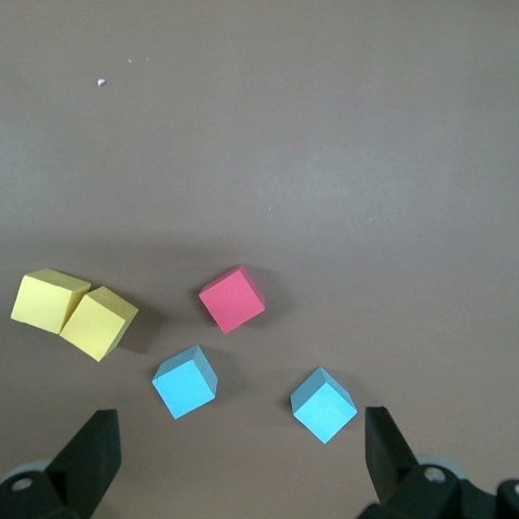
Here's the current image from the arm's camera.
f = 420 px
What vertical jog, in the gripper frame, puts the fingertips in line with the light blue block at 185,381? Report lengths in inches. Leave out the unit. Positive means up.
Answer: -5
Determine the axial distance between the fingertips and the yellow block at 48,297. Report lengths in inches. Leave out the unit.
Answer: 14
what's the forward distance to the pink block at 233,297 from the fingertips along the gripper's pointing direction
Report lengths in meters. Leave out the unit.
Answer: 0.35
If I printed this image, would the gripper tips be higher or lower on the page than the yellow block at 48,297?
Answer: lower
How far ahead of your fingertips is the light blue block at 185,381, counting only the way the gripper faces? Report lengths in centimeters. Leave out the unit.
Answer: 35
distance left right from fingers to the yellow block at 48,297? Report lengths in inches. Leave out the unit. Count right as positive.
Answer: -10
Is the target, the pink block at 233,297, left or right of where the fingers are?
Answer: left
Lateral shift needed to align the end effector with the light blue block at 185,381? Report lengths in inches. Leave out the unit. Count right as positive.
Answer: -4
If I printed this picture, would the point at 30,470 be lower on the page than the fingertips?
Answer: yes
